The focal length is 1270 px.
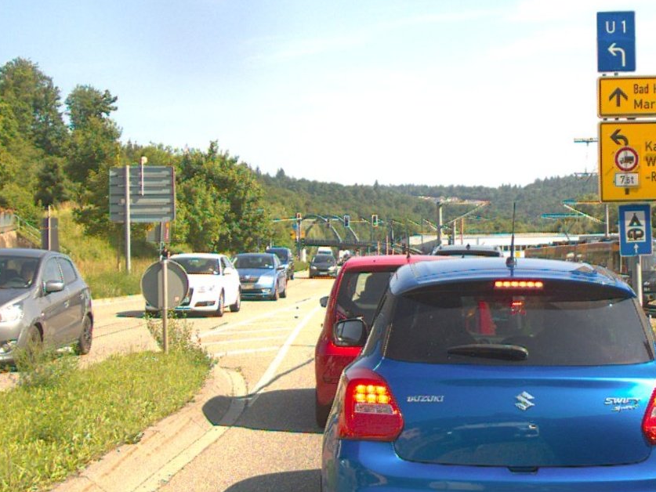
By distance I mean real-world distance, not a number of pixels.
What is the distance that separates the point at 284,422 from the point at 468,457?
6.40 meters

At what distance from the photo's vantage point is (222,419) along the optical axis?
11615 millimetres

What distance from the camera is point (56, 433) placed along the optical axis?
893 centimetres

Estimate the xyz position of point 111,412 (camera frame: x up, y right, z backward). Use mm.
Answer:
(-1288, -1745, -10394)

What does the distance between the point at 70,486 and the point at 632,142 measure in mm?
13257

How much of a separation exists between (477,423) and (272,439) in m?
5.35

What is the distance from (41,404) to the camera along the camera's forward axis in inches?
434

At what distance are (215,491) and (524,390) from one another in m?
3.53

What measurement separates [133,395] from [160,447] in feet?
6.54

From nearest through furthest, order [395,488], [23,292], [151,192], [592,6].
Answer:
[395,488] < [23,292] < [592,6] < [151,192]

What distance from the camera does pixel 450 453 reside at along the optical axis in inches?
205

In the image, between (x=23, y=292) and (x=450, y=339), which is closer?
(x=450, y=339)

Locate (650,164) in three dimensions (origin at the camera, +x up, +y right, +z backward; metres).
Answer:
(1.18, 4.89, -18.96)

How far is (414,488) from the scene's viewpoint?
17.0 ft

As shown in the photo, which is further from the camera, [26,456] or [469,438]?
[26,456]

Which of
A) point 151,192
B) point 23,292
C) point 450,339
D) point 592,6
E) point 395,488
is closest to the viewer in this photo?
point 395,488

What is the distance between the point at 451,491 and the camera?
516cm

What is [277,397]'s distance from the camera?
1339cm

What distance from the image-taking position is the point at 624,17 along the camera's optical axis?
19.2 metres

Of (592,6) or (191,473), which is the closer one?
(191,473)

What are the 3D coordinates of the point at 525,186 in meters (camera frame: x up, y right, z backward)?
(0.86, 3.02, -19.20)

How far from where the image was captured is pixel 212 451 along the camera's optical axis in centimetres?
972

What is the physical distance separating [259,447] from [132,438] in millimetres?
1151
